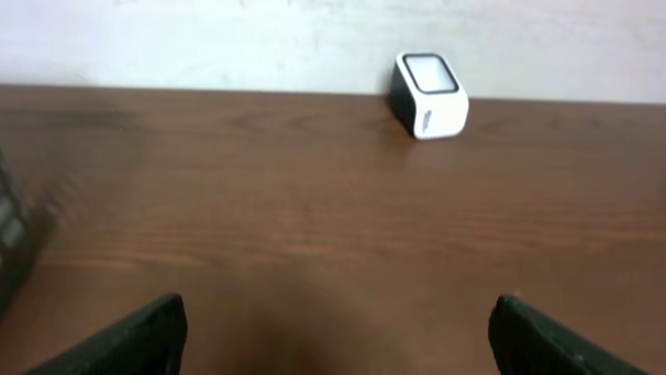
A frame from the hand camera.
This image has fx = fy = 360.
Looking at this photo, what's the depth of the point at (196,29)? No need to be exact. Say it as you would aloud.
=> fifty-two centimetres
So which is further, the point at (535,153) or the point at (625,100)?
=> the point at (625,100)
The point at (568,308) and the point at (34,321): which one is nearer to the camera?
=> the point at (34,321)
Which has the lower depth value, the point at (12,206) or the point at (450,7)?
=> the point at (12,206)
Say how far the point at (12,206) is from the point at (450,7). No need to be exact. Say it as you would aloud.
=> fifty-seven centimetres
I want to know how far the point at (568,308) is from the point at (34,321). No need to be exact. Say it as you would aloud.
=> forty-five centimetres
